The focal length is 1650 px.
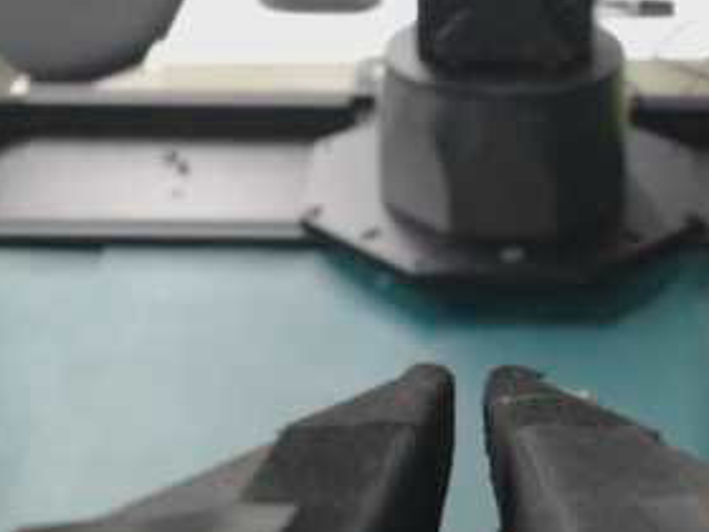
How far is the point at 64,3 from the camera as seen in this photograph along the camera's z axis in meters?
1.68

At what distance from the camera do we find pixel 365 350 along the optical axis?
0.60 m

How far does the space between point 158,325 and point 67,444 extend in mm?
78

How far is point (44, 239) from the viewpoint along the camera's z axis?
2.236 feet

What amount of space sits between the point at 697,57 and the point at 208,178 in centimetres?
35.9

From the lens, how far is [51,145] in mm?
772

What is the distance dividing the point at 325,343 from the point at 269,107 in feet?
0.64

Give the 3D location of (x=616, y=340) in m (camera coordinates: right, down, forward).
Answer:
(0.097, 0.028, 0.605)

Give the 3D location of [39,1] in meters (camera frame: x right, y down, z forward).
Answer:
(-0.311, -0.262, 1.687)

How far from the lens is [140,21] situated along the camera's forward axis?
1.64 metres

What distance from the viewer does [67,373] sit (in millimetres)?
593

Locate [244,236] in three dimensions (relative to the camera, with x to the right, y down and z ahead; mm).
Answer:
(-45, -12, 683)

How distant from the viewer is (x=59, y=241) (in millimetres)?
679

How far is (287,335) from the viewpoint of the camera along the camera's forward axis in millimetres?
614

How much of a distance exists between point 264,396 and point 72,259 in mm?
127

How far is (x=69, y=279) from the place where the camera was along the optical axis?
651mm
